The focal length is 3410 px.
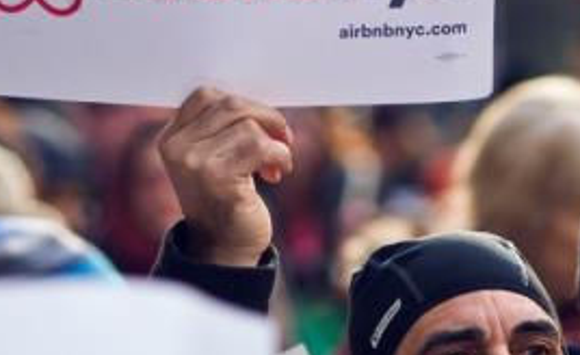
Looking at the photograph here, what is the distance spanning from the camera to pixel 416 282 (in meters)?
5.54

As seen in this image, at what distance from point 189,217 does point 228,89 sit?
7.9 inches

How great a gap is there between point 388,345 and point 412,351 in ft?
0.27

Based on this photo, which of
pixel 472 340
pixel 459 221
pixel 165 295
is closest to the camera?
pixel 165 295

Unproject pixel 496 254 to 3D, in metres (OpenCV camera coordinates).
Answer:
(0.34, 0.13, 5.58)

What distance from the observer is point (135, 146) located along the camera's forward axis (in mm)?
9648

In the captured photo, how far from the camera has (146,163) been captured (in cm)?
962

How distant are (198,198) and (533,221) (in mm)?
1885

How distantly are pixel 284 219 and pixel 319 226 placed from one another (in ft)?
2.17

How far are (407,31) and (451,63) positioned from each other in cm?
10

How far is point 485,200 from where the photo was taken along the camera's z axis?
7.06 m

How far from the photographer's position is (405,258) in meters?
5.61

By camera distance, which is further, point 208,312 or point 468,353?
point 468,353

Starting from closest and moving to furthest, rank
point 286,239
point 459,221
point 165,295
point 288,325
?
point 165,295, point 459,221, point 288,325, point 286,239

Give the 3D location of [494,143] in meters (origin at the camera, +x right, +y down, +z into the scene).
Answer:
(0.43, -0.07, 7.18)

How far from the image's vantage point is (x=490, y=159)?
715cm

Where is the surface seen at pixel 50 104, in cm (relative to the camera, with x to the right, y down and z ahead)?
(-127, -39, 1818)

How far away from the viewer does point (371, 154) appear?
16.2 meters

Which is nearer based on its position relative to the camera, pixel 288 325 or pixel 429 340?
pixel 429 340

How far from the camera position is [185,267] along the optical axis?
200 inches

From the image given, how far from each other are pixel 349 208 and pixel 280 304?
18.2 feet

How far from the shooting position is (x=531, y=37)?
152ft

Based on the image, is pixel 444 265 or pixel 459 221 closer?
pixel 444 265
